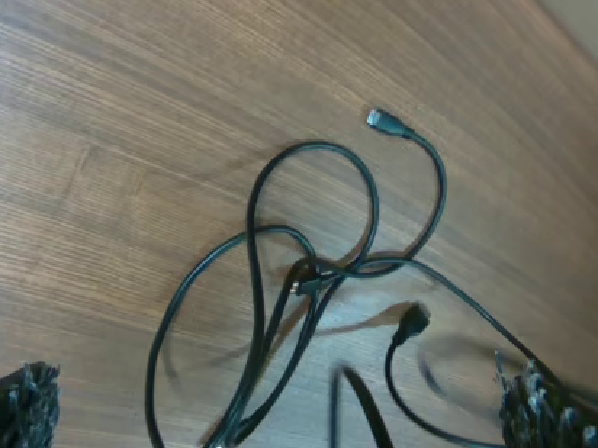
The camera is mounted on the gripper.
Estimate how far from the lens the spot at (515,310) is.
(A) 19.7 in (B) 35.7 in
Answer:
A
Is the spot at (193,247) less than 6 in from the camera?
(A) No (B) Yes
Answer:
A
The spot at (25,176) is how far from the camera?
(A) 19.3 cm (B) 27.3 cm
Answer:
B
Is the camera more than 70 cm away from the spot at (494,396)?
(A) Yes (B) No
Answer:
B
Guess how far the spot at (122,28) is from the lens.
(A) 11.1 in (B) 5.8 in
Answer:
A
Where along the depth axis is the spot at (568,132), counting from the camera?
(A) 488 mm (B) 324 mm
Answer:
A
